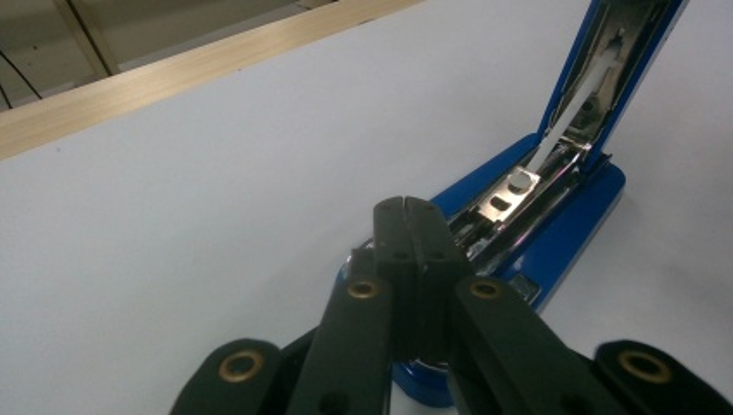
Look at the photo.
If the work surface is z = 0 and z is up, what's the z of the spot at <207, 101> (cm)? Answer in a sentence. It's 0.0 cm up.
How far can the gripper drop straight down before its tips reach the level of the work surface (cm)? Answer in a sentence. I'd estimate 3.4 cm.
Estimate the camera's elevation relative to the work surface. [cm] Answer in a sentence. The camera is at 12.3 cm.
